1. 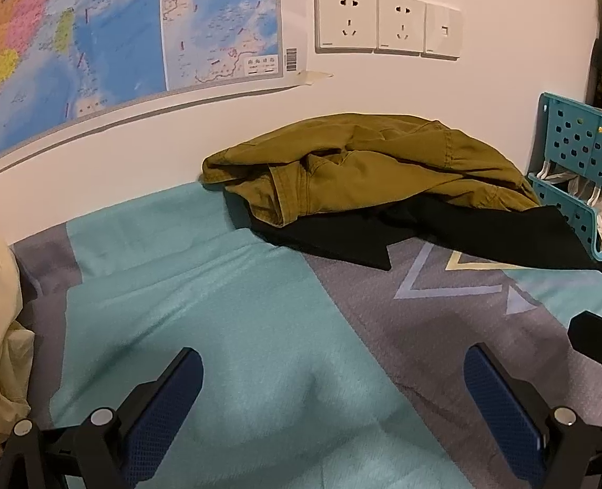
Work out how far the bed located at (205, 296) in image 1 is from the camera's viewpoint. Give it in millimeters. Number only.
275

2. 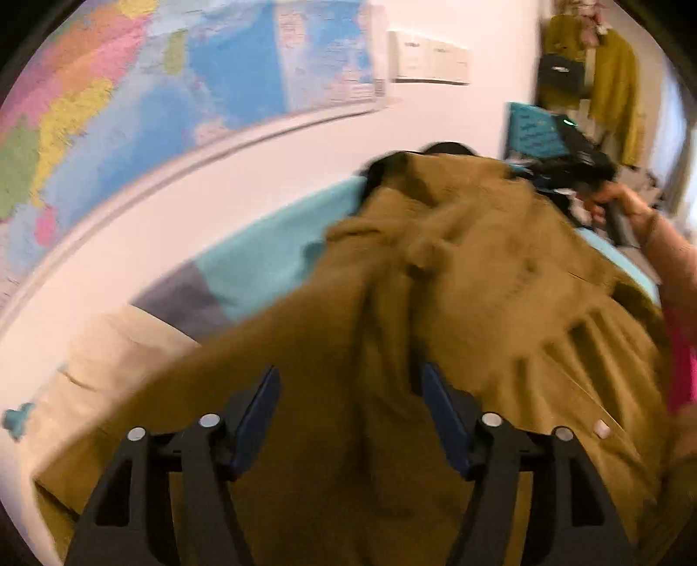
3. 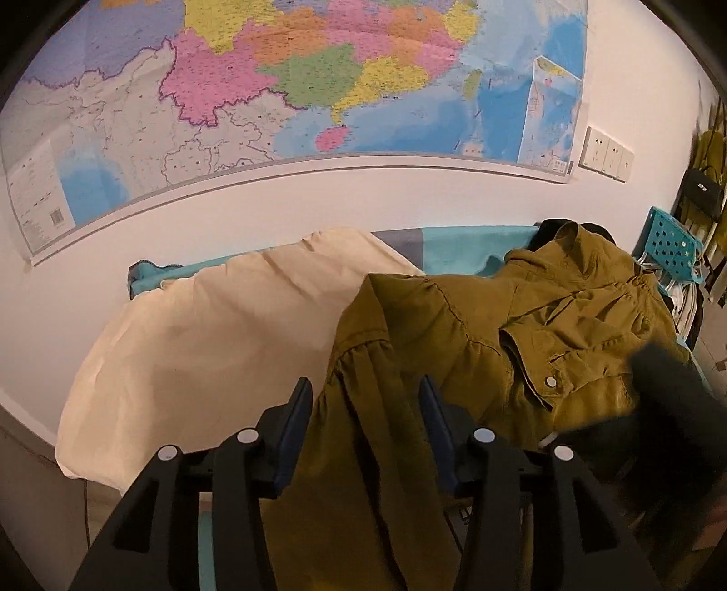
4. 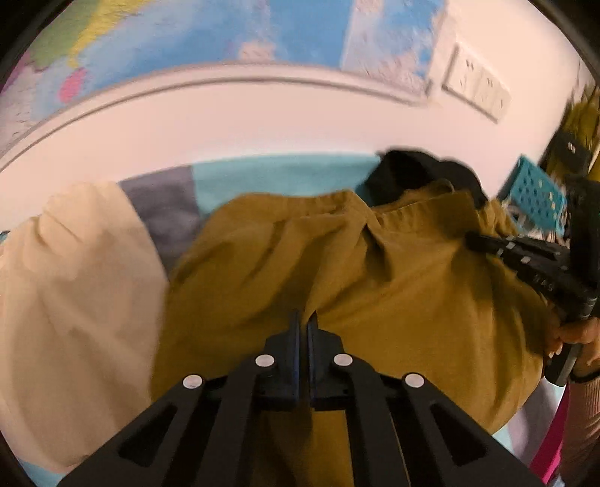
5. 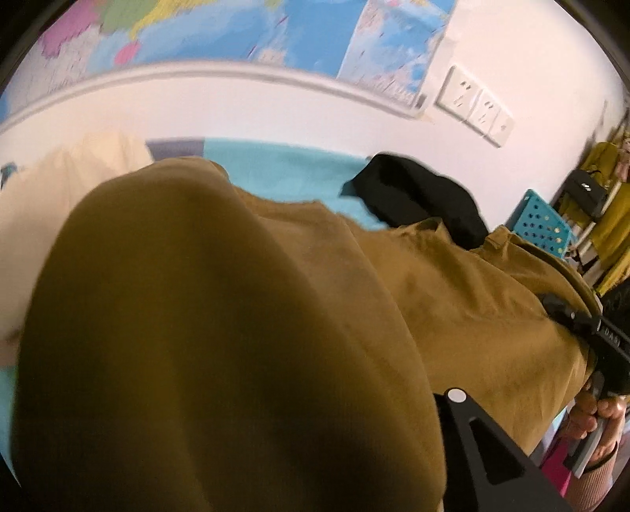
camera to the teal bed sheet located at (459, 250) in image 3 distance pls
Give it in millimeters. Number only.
394

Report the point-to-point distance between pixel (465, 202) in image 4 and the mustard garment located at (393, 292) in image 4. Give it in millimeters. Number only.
167

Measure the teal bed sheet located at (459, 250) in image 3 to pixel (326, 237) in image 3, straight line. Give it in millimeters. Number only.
207

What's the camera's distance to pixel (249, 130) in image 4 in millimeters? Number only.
223

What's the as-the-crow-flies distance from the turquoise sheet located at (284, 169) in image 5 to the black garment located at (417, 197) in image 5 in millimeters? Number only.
190

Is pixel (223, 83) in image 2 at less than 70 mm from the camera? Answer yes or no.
No.

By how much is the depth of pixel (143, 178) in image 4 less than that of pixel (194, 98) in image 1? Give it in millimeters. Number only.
131

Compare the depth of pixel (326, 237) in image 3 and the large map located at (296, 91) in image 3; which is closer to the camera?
large map located at (296, 91) in image 3

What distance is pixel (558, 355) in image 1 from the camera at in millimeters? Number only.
190

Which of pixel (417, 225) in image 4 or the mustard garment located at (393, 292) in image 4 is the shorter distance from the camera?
mustard garment located at (393, 292) in image 4

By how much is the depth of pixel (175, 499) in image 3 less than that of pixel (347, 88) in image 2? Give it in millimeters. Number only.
198

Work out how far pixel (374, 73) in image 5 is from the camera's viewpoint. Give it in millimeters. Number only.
233

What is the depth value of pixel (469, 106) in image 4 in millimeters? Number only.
262

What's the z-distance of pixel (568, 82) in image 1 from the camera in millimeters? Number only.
564

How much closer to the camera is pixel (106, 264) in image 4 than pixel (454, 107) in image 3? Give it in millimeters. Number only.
143

